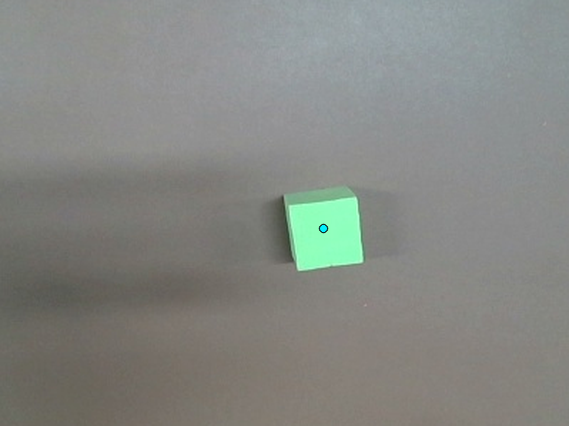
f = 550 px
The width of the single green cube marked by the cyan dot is 0.06 metres.
